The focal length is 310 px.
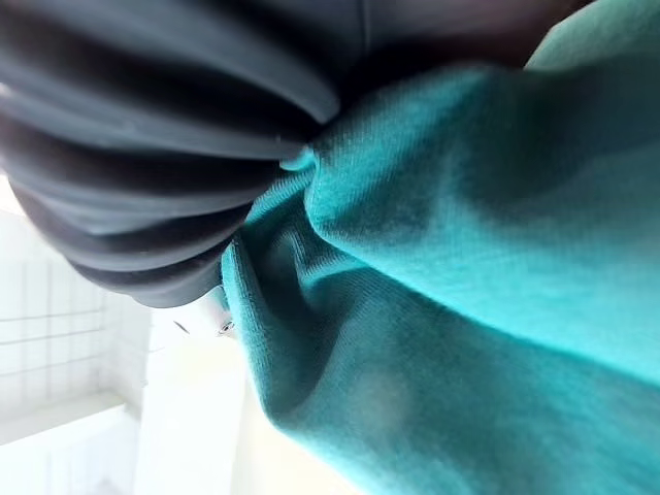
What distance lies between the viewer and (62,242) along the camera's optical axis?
7.6 centimetres

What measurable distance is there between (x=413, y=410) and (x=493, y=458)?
2.0cm

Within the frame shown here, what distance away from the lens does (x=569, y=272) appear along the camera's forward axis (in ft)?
0.203

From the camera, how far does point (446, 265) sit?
7.1 centimetres

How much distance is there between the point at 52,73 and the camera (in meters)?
0.035

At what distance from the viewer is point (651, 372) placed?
0.063 meters

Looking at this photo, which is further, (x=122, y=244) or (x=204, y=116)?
(x=122, y=244)

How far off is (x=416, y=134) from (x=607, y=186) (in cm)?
4.0

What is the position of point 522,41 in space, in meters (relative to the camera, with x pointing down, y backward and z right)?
(-0.044, -0.061, 0.040)

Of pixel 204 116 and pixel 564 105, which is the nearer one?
pixel 204 116

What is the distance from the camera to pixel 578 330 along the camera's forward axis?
66 millimetres

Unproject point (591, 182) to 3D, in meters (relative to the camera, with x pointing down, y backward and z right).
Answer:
(-0.016, -0.063, 0.055)

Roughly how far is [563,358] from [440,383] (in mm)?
29

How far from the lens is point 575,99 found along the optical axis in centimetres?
6.9

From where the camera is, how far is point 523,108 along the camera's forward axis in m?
0.072

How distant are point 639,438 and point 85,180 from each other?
0.117 m

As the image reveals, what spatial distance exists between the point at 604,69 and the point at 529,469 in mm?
92

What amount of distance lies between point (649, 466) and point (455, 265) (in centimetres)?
5.8

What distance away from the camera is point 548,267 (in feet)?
0.208

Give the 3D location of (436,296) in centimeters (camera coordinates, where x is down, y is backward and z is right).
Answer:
(0.9, -7.5, 2.8)

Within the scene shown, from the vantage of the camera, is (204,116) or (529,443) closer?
(204,116)
